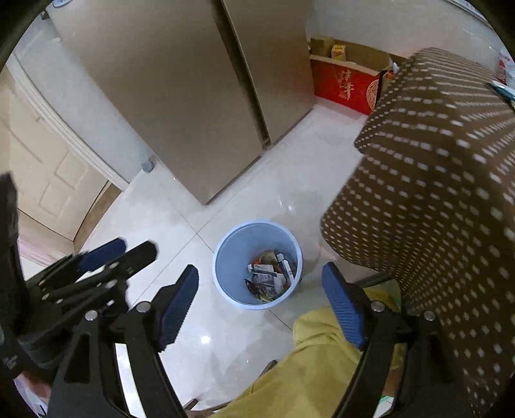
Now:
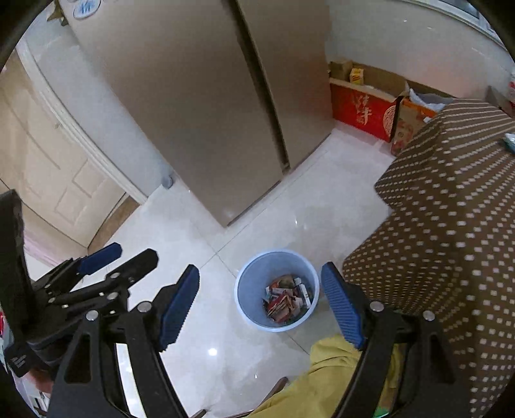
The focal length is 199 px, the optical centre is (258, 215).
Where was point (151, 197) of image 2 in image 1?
[133, 183]
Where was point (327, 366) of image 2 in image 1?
[313, 345]
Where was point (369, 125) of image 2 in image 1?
[352, 100]
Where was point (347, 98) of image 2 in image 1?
[328, 74]
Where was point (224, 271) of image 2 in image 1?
[205, 250]
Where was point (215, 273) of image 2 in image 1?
[197, 254]
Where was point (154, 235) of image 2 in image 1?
[136, 221]
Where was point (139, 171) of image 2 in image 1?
[119, 157]
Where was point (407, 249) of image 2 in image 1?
[392, 175]
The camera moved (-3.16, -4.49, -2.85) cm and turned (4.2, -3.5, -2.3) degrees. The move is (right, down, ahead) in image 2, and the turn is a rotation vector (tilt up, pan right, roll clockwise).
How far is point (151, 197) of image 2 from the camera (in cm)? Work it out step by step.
Same point in image 1: (133, 183)
Lens distortion: too large to triangulate
Estimated depth ≈ 132.5 cm
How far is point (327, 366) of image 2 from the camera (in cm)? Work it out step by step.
Same point in image 1: (313, 345)
Lens distortion: too large to triangulate
Estimated depth ≈ 24.9 cm
